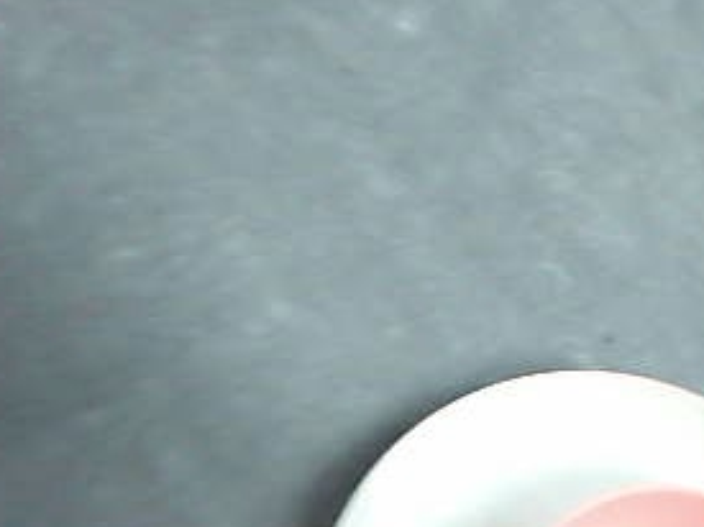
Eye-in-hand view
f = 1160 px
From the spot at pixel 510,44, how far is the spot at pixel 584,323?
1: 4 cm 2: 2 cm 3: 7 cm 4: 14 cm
4
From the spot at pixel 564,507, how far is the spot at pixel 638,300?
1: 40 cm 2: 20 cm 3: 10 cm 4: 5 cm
3
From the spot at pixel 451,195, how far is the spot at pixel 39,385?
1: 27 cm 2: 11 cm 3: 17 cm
3
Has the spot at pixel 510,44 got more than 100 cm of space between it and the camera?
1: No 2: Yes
1
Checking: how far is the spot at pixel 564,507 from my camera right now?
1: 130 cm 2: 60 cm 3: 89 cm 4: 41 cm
4
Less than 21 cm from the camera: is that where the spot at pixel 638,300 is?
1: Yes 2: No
2
